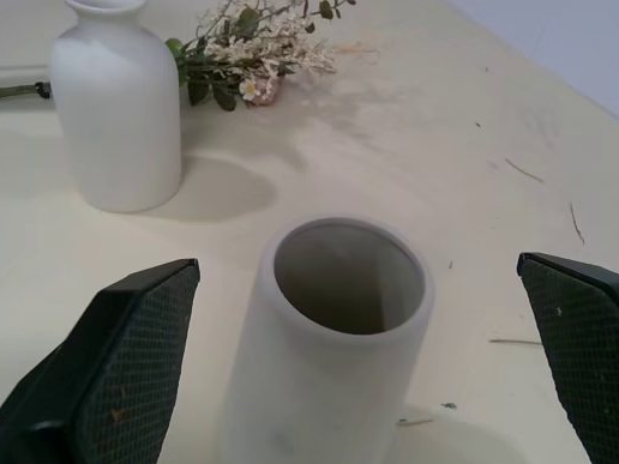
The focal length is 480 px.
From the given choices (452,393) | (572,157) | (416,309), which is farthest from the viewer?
(572,157)

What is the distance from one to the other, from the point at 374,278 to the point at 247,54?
0.305m

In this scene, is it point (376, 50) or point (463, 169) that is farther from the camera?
point (376, 50)

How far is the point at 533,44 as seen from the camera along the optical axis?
2.288ft

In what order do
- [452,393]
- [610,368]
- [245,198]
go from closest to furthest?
[610,368], [452,393], [245,198]

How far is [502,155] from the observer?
0.475 meters

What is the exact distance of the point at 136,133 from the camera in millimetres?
299

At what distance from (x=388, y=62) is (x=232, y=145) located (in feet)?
0.916

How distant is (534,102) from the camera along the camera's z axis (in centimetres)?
58.1

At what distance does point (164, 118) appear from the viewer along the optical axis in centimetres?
30.7

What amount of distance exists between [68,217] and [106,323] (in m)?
0.296

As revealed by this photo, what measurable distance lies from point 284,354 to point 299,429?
3.4cm

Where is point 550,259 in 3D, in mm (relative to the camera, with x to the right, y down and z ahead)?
(48, 5, 93)

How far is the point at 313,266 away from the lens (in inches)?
6.86

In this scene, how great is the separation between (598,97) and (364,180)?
16.58 inches

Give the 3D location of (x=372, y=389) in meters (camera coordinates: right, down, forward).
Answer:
(0.020, 0.049, 0.149)

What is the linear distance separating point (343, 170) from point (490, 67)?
35.6 centimetres

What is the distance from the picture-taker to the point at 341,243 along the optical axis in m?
0.173

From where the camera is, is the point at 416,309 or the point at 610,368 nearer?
the point at 610,368

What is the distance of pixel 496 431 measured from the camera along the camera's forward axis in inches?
10.08

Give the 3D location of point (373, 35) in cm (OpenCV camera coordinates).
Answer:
(9.0, -27.4, 65.4)

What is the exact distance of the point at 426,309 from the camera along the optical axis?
142mm

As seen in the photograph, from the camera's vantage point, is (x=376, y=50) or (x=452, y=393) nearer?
(x=452, y=393)
